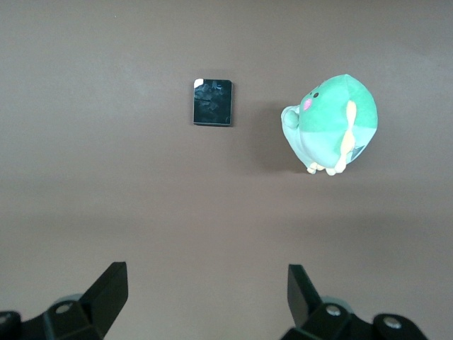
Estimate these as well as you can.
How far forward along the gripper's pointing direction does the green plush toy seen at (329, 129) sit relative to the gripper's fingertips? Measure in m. 0.201 m.
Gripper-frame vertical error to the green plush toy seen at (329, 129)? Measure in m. Up 0.091 m.
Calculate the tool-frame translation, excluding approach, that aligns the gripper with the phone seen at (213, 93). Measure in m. Left 0.014 m and up 0.164 m.
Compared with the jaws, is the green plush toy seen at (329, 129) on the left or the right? Right.
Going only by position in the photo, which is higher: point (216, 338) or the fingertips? The fingertips.
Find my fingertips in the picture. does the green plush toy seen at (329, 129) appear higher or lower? Higher.
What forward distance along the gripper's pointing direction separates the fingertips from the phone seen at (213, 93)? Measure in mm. 378 mm.
